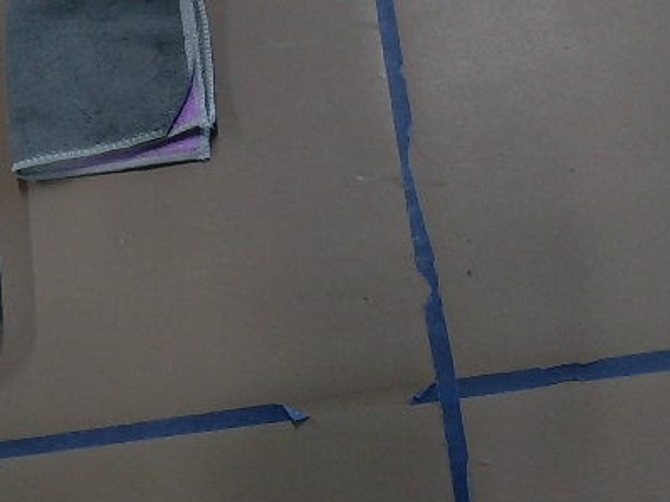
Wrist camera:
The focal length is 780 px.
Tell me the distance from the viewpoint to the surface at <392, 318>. 409mm
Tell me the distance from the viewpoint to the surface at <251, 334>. 420mm
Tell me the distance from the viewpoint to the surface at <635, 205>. 400mm
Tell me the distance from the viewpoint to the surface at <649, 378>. 385mm
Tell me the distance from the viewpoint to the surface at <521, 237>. 406mm
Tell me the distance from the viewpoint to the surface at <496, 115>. 420mm
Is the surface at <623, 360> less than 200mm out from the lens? nope
